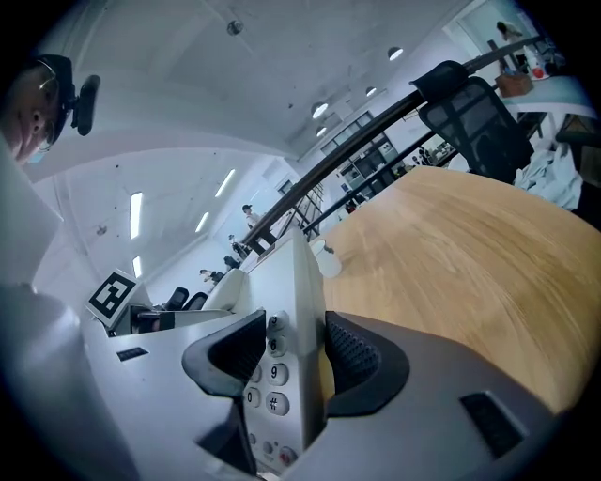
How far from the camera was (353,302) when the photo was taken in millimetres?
277

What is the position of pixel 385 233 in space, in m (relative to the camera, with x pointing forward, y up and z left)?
(0.350, 0.022, -0.233)

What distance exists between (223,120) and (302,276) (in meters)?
2.50

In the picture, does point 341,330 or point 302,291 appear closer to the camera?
point 341,330

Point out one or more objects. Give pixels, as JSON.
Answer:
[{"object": "number keys", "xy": [273, 375]}]

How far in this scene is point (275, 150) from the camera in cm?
330.7

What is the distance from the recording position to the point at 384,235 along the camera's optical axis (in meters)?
0.35

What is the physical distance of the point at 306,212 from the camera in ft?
7.80

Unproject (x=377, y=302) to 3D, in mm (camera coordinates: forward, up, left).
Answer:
(235, -113, -145)

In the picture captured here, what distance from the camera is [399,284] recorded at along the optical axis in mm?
225

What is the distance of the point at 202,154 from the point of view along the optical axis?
9.613 feet

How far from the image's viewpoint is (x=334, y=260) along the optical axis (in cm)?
36.3

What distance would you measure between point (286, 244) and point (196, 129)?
1781 millimetres

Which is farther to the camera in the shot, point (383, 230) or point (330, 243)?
point (330, 243)

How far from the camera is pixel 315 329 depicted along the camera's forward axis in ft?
0.28

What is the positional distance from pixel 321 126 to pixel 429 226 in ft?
20.84

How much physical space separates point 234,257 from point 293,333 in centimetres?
636.5

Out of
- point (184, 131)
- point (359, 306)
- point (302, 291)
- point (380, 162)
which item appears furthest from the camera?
point (380, 162)
